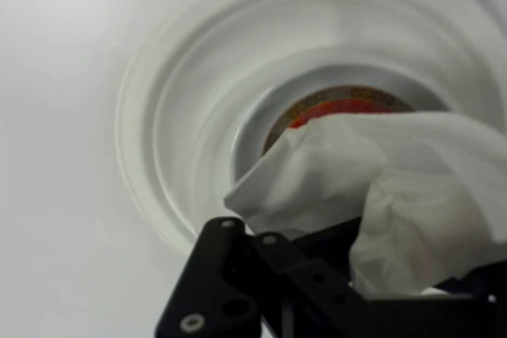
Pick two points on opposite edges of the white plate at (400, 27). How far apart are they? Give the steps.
Physical size: about 15.0 cm
Opposite edges: (116, 148), (493, 21)
Apparent size = sqrt((493 - 116)^2 + (148 - 21)^2) = 398 px
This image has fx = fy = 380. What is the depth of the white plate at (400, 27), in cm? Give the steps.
Distance from the camera = focal length * physical size / apparent size = 380 * 15.0 / 398 = 14.3 cm
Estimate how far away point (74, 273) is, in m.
0.20
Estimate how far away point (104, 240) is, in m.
0.18
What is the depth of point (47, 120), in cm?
14.9
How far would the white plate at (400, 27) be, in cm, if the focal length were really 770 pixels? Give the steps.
Distance from the camera = focal length * physical size / apparent size = 770 * 15.0 / 398 = 29.0 cm
